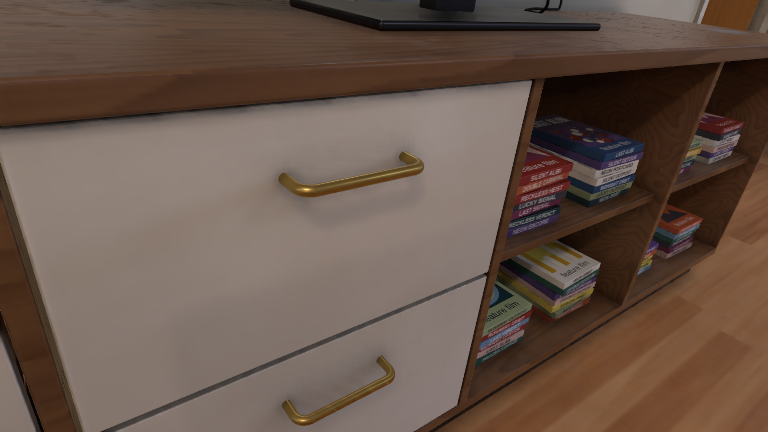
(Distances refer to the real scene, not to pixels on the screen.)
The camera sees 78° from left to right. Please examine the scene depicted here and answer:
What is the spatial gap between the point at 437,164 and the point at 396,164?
54 mm

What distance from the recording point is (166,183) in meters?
0.322

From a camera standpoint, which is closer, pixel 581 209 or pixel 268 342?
pixel 268 342

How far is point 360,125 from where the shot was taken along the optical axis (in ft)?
1.307

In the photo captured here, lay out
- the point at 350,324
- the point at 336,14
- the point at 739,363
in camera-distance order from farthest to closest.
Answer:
1. the point at 739,363
2. the point at 336,14
3. the point at 350,324

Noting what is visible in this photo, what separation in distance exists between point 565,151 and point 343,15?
46.7 cm

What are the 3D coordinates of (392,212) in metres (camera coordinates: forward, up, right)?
(0.467, 0.003, 0.008)

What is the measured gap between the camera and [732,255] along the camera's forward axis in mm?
1449

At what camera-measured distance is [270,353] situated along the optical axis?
17.72 inches

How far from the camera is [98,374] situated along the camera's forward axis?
1.158 ft

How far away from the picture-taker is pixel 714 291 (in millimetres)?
1265

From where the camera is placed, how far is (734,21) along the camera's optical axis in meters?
2.247

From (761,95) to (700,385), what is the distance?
70.0 centimetres

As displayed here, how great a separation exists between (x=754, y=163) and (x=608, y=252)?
0.508 meters

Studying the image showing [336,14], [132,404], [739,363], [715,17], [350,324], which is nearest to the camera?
[132,404]

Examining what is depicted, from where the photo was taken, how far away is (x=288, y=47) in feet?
1.280

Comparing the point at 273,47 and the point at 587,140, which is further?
the point at 587,140

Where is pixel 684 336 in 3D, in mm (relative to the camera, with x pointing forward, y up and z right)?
(1089, -274, 682)

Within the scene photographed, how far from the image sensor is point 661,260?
3.947 feet

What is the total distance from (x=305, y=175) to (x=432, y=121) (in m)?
0.136

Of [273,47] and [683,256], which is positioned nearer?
[273,47]

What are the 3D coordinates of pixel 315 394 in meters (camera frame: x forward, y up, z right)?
(0.518, -0.193, -0.074)

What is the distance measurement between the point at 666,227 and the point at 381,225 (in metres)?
1.017
